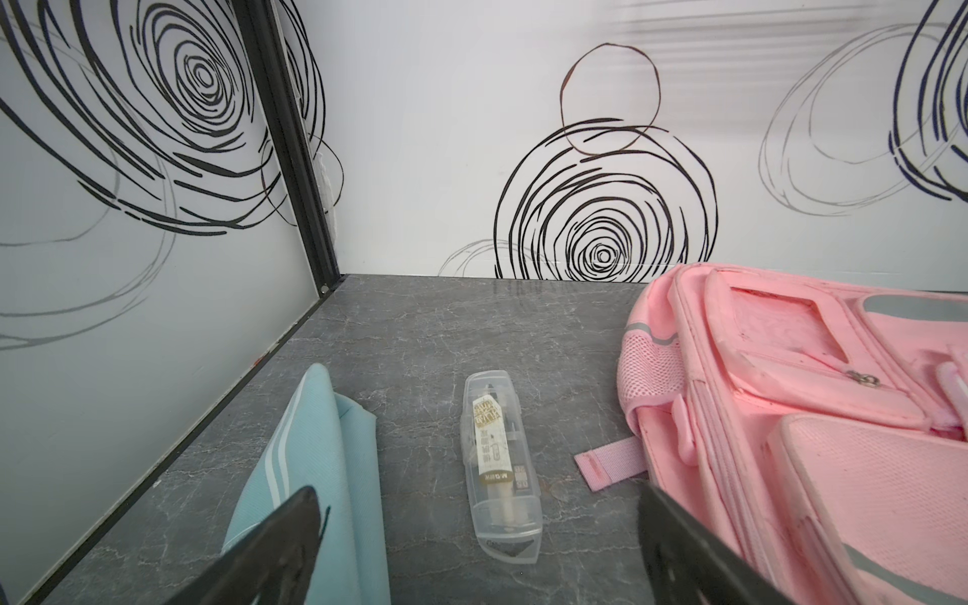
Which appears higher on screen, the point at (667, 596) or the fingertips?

the fingertips

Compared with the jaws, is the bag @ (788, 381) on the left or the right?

right

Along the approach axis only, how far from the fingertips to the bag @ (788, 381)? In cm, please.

11.1

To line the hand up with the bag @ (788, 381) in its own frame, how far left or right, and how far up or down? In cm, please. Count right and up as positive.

(20.2, -5.0)

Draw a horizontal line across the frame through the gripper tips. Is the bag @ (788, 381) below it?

no

